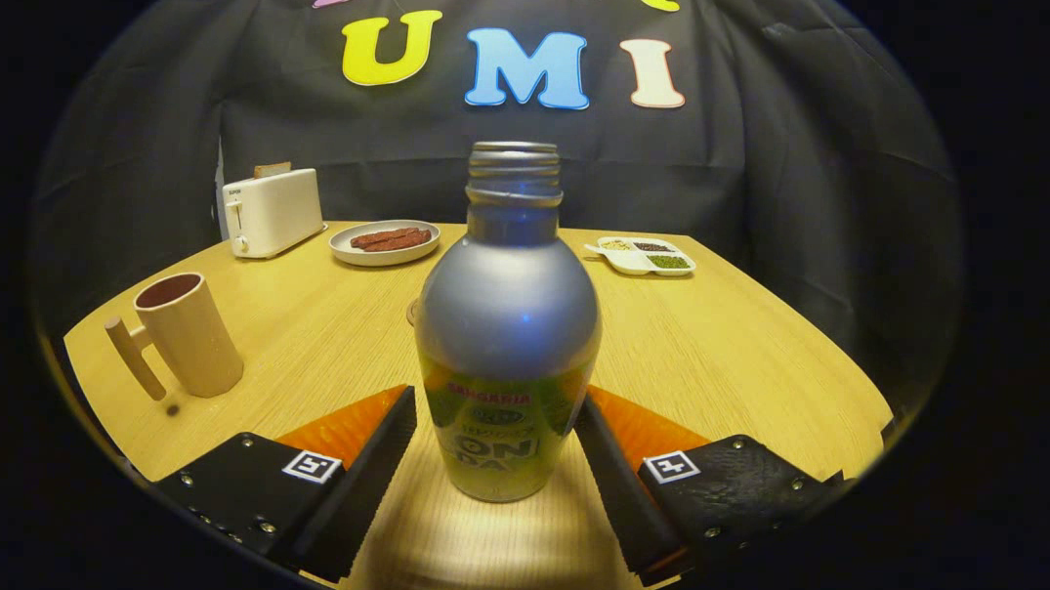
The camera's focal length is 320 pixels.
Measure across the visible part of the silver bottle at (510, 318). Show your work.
True size: about 5.7 cm
Endpoints: (416, 339), (598, 300)
Apparent size = sqrt((598 - 416)^2 + (339 - 300)^2) = 186 px
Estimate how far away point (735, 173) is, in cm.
58.7
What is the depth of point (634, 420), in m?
0.10
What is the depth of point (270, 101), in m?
0.76
